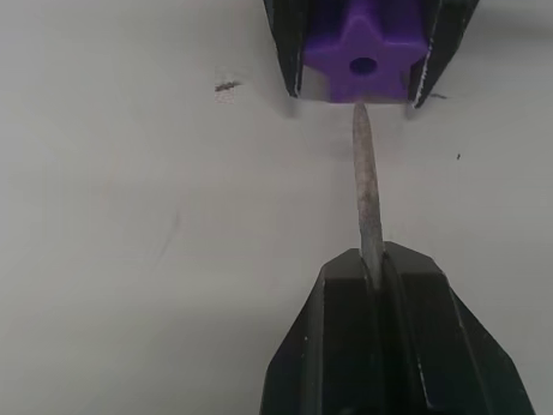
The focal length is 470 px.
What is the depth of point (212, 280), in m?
0.118
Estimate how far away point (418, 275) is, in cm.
7.5
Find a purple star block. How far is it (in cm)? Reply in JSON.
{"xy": [366, 40], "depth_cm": 11.5}
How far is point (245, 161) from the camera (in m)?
0.132
